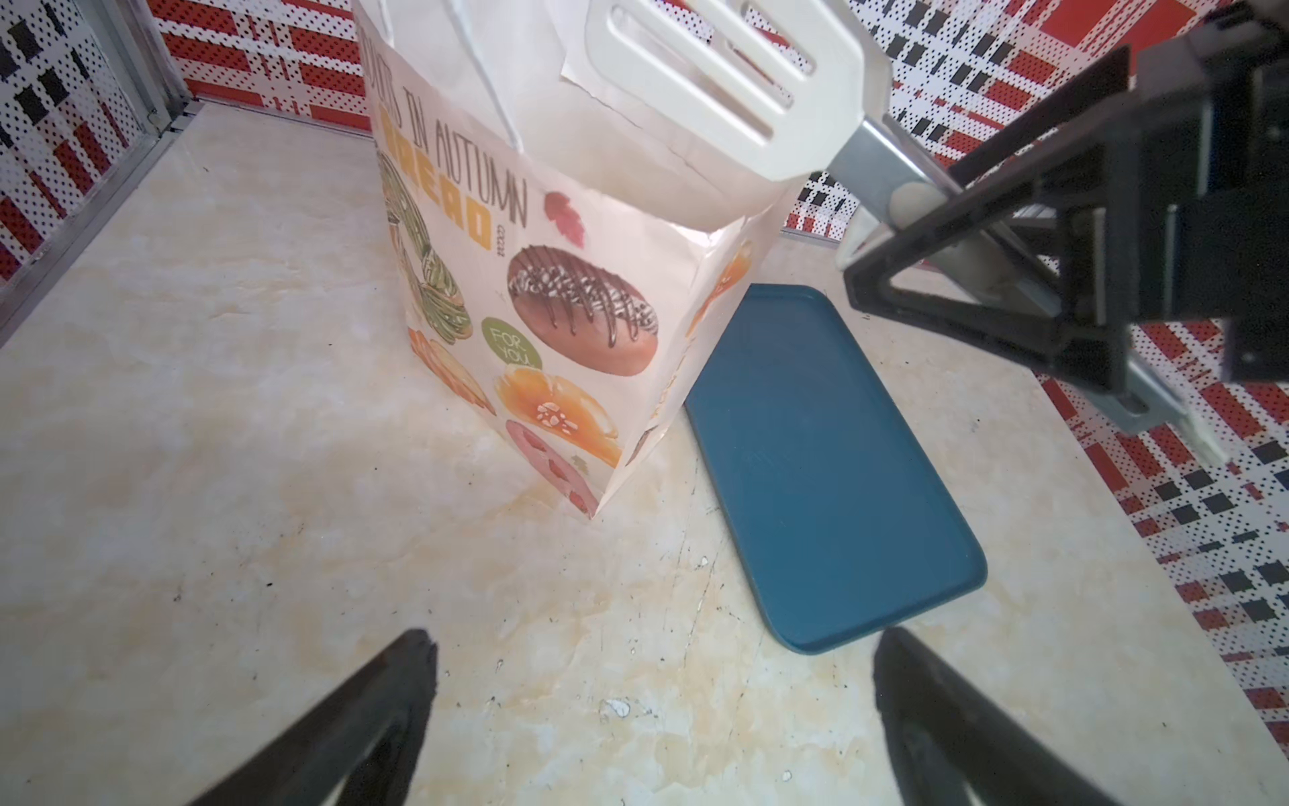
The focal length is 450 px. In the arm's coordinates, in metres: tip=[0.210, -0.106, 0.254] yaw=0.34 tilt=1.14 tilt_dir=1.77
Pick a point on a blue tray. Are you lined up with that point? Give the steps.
Blue tray: pixel (856, 544)
Spot straight below the gripper: (535, 733)
Gap right in the image ≈ 0.274 m
Gap up in the image ≈ 0.138 m
Image right, in the arm's axes = (cos(yaw), sin(yaw)) = (cos(0.34), sin(0.34)) = (0.943, 0.333)
Image up, in the arm's axes = (-sin(yaw), cos(yaw)) = (-0.333, 0.943)
Move = gap right × image right + gap up × image up = 0.274 × (0.943, 0.333) + 0.138 × (-0.333, 0.943) = (0.212, 0.221) m
Goal = tip + move = (0.210, -0.106) + (0.212, 0.221) = (0.422, 0.115) m
Length of the move = √(0.212² + 0.221²) = 0.306 m
Lined up (within 0.02 m)? 0.306 ≥ 0.02, so no
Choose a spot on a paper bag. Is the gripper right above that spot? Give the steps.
Paper bag: pixel (579, 250)
Spot straight below the gripper: (535, 733)
Gap right in the image ≈ -0.025 m (measured in the arm's xy plane; from this camera angle, the point appears right of the landing spot)
Gap up in the image ≈ 0.135 m
Image right, in the arm's axes = (cos(yaw), sin(yaw)) = (cos(0.34), sin(0.34)) = (0.943, 0.333)
Image up, in the arm's axes = (-sin(yaw), cos(yaw)) = (-0.333, 0.943)
Move = gap right × image right + gap up × image up = -0.025 × (0.943, 0.333) + 0.135 × (-0.333, 0.943) = (-0.069, 0.119) m
Goal = tip + move = (0.210, -0.106) + (-0.069, 0.119) = (0.141, 0.013) m
Length of the move = √((-0.069)² + 0.119²) = 0.138 m
Lined up (within 0.02 m)? 0.138 ≥ 0.02, so no
